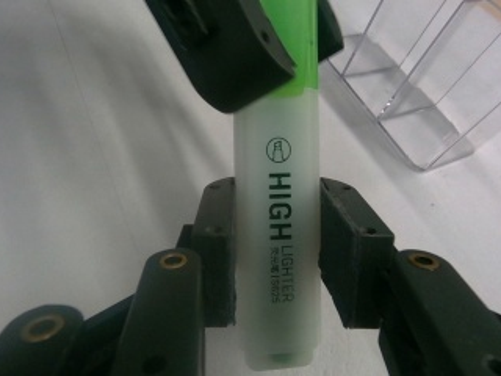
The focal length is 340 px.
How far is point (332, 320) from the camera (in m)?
0.144
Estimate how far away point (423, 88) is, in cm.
18.5
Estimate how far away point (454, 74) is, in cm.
16.8
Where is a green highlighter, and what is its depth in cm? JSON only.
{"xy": [276, 132], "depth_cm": 7.9}
